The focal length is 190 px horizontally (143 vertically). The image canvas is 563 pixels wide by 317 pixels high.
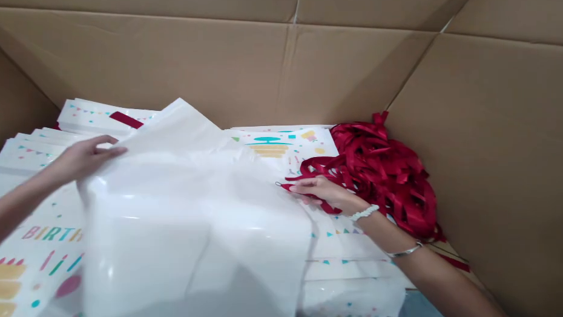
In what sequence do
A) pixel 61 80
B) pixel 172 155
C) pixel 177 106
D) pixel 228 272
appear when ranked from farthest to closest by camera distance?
pixel 61 80 → pixel 172 155 → pixel 177 106 → pixel 228 272

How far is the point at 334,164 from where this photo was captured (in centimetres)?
58.0

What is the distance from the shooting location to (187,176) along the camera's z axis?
1.246ft

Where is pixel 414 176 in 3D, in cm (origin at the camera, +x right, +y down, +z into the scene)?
(34.8, 6.0, 54.0)

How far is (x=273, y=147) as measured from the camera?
638 millimetres

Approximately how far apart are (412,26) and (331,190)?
0.538 m

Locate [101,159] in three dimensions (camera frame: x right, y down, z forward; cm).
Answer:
(-30.1, 0.2, 29.0)

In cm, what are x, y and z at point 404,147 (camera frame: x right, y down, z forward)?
(33.2, -4.0, 55.1)

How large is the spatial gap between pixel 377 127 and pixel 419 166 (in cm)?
19.6

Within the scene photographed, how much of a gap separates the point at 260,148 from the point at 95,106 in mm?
536

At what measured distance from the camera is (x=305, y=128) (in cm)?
71.2

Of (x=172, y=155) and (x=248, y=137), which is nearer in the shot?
(x=172, y=155)

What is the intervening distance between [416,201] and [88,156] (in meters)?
0.698

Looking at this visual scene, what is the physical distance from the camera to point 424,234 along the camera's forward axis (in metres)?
0.431

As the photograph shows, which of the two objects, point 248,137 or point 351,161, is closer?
point 351,161

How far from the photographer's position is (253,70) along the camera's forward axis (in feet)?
1.705

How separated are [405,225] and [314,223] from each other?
0.198 m

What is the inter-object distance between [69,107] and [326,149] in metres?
0.801

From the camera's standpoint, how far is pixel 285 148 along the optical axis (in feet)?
2.113

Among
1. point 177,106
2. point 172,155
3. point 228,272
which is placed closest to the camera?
point 228,272

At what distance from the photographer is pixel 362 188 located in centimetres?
51.1

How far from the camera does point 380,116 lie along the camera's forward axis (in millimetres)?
676

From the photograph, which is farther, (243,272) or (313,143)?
(313,143)
